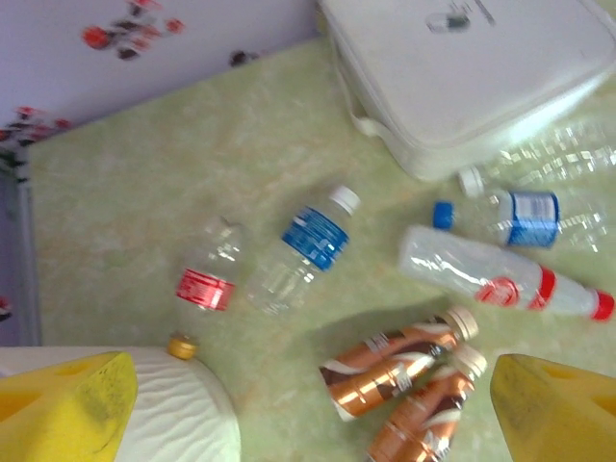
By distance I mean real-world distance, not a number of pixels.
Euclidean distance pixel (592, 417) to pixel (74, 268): 56.8 cm
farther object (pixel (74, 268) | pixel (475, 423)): pixel (74, 268)
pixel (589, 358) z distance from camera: 37.4 cm
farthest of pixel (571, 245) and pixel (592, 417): pixel (571, 245)
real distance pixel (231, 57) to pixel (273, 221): 25.3 cm
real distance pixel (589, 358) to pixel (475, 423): 13.0 cm
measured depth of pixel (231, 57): 53.3 cm
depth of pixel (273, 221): 46.6 cm
